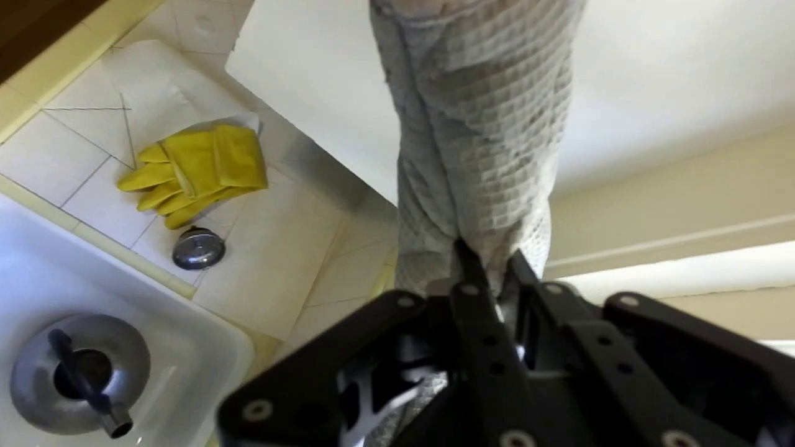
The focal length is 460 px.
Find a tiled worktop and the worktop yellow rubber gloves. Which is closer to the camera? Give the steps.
Tiled worktop: pixel (43, 149), depth ≈ 67.0 cm
Worktop yellow rubber gloves: pixel (215, 164), depth ≈ 77.4 cm
Depths: 67.0 < 77.4
Closer: tiled worktop
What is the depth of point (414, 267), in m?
0.17
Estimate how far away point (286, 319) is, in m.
0.82
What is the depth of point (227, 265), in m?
0.78
